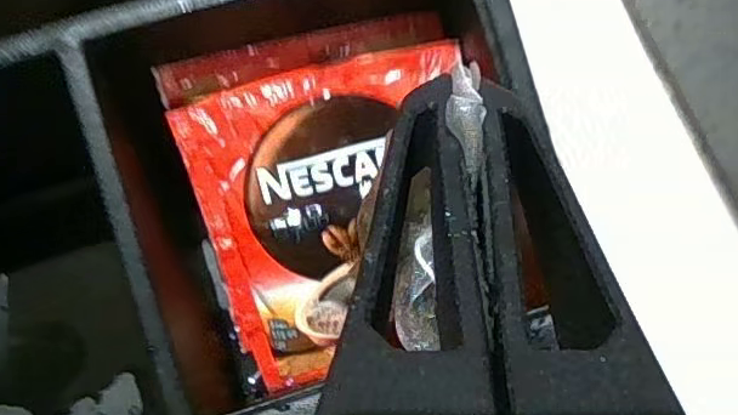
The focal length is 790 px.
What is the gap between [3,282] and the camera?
0.208 m

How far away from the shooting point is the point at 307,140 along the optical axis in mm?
170

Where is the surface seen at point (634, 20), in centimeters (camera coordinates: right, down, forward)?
(7.9, -5.6, 22.9)

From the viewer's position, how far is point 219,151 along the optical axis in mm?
169

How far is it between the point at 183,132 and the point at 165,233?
2.2 centimetres

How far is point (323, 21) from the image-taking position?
16.4 cm

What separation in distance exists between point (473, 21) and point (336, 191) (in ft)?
0.157

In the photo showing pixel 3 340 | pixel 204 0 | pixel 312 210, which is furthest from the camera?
pixel 3 340

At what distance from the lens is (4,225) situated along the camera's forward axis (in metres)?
0.209

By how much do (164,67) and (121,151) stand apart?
0.024 meters

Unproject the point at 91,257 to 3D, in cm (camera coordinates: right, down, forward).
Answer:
(-7.2, 1.3, 20.9)

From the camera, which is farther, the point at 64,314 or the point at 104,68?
the point at 64,314

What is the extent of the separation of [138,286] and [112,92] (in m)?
0.039

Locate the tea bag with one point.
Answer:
(464, 114)

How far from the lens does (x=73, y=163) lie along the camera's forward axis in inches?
7.87

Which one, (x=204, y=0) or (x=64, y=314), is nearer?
(x=204, y=0)

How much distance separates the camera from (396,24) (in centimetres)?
17.0

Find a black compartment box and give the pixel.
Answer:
[104,28]

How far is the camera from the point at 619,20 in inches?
8.95
